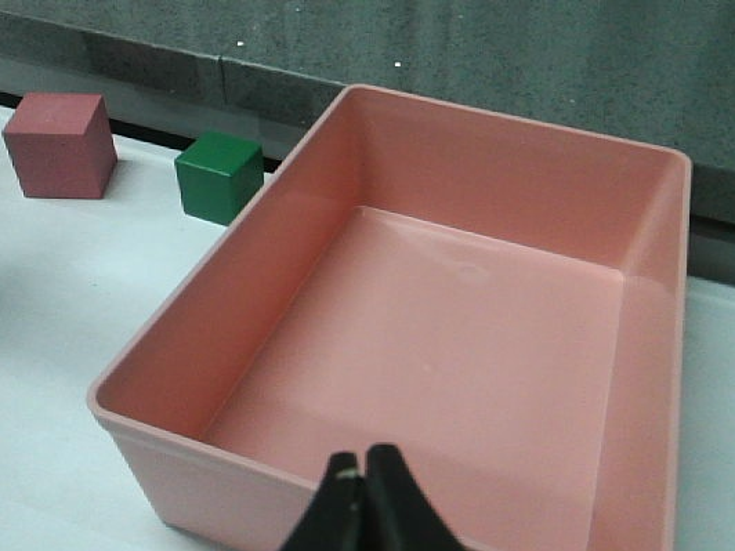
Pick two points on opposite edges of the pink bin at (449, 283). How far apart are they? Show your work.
Real size ≈ 23.8 cm
Edge pixels: (168, 300), (677, 408)
Apparent size = √((677 − 168)² + (408 − 300)²) = 520 px
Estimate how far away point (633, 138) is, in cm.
47.4
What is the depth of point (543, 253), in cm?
52.5
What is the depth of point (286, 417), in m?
0.403
